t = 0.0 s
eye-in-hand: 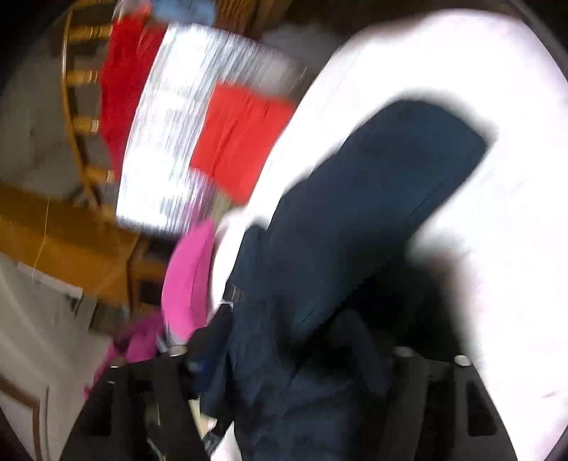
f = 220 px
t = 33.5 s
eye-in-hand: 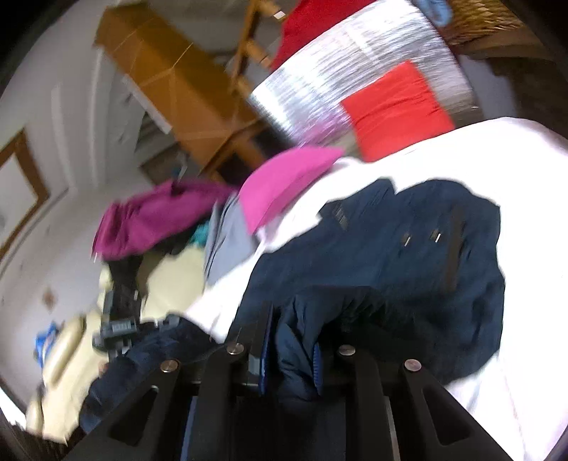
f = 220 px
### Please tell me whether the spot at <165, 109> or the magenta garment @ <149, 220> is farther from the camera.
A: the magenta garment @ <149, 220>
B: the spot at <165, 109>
B

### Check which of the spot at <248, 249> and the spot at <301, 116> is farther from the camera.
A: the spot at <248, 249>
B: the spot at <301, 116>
B

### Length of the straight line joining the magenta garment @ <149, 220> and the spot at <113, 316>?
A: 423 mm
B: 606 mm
B

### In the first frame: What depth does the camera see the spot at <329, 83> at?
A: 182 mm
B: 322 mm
B

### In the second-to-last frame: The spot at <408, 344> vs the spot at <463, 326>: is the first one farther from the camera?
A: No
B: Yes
B

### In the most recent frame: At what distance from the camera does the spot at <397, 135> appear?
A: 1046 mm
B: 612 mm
B

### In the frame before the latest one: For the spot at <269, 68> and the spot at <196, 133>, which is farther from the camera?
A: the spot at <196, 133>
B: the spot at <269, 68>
A

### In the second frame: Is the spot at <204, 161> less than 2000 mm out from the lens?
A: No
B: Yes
B

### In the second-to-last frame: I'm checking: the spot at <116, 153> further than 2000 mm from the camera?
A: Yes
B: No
B

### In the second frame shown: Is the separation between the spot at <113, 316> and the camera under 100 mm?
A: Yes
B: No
B

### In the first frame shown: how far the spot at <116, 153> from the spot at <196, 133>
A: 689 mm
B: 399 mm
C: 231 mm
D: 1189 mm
B

